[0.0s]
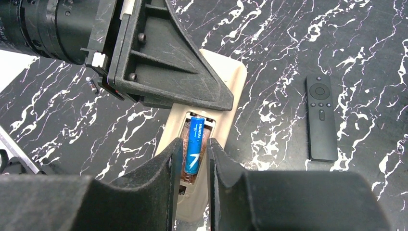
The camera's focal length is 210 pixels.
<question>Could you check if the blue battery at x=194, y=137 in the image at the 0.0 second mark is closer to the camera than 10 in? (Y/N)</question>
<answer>Y.</answer>
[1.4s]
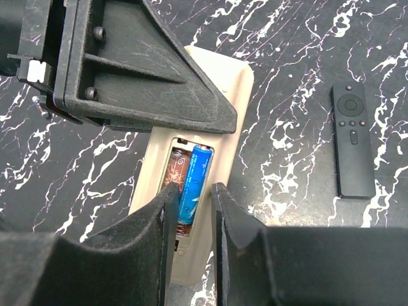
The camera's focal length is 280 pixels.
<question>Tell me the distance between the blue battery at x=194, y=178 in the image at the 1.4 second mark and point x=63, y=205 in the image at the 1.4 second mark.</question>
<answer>roughly 12.4 in</answer>
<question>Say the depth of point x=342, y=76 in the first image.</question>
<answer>About 14.4 in from the camera.</answer>
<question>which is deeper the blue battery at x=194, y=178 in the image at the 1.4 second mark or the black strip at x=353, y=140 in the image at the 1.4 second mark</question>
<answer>The black strip lies farther out.</answer>
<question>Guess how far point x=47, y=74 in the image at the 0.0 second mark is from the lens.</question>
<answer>19.9 in or so.</answer>
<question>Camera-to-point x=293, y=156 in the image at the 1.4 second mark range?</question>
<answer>13.8 in.</answer>
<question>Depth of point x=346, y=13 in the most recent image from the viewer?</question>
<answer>Depth: 15.9 in.</answer>
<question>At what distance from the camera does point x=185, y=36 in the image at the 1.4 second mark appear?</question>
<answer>Point x=185, y=36 in the image at the 1.4 second mark sits about 17.4 in away.</answer>
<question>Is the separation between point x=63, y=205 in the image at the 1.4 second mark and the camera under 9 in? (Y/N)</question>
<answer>N.</answer>
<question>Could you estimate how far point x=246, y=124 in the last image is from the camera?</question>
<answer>14.8 in from the camera.</answer>
